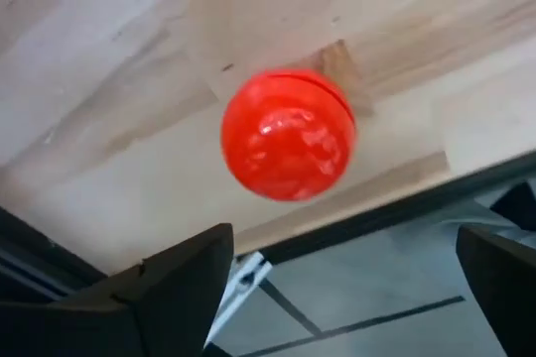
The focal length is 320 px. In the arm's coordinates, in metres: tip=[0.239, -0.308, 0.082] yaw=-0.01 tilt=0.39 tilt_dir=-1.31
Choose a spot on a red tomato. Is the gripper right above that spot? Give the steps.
Red tomato: at (286, 134)
Where the gripper would land: (334, 179)
Offset right in the image ≈ -0.018 m
Offset up in the image ≈ 0.020 m
Image right, in the arm's axes = (cos(yaw), sin(yaw)) = (cos(-0.01), sin(-0.01)) = (1.000, -0.010)
Image up, in the arm's axes = (-sin(yaw), cos(yaw)) = (0.010, 1.000)
Move = offset right × image right + offset up × image up = -0.018 × (1.000, -0.010) + 0.020 × (0.010, 1.000) = (-0.018, 0.020) m
Target = tip + move = (0.239, -0.308) + (-0.018, 0.020) = (0.221, -0.288) m
Length of the move = √((-0.018)² + 0.020²) = 0.027 m
Lined up (within 0.02 m)? 0.027 ≥ 0.02, so no
